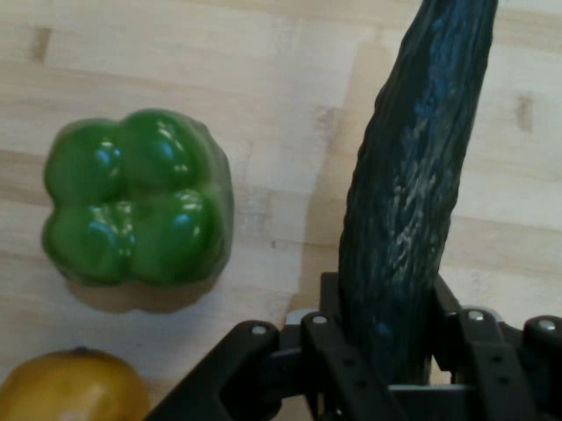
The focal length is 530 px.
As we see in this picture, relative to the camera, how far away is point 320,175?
10.01 inches

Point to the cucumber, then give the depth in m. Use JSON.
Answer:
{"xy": [413, 175], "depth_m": 0.148}

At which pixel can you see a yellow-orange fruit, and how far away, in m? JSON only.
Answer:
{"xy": [70, 386], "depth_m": 0.183}

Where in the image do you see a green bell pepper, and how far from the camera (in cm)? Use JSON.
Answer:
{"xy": [135, 211], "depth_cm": 17.4}

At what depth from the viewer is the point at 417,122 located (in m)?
0.148

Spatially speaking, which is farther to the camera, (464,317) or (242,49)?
(242,49)

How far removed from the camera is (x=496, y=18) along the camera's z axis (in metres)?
0.283

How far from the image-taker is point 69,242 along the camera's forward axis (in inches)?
6.67

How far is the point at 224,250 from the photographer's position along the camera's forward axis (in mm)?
198

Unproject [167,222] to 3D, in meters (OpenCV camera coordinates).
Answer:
(-0.037, 0.004, 0.173)

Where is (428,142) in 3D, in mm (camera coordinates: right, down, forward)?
(41, -19, 148)

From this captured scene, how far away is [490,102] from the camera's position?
27.0cm

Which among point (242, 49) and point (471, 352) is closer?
point (471, 352)

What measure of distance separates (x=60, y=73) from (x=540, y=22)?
0.251 m

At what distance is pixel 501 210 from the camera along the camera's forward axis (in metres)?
0.252

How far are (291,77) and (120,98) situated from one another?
0.086 m

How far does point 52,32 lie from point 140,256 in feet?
0.547

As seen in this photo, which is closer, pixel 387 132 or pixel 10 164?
pixel 387 132

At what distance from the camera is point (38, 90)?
26.6 centimetres

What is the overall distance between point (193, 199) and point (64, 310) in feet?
0.327
